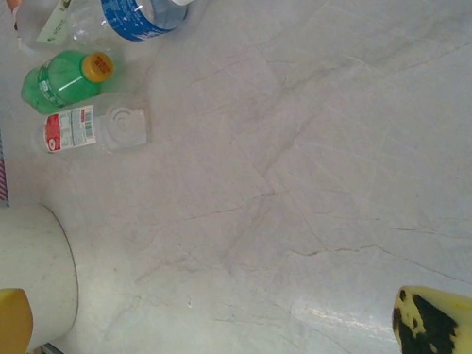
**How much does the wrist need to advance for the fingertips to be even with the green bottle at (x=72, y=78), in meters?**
0.336m

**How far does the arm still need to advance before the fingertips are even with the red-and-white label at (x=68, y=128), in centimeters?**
30.3cm

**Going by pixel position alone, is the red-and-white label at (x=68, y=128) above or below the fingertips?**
above

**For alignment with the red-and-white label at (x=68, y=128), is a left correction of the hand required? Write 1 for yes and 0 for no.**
1

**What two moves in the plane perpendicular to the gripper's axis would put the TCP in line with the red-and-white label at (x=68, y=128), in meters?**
0.148m left, 0.065m down

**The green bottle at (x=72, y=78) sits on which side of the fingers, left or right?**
left

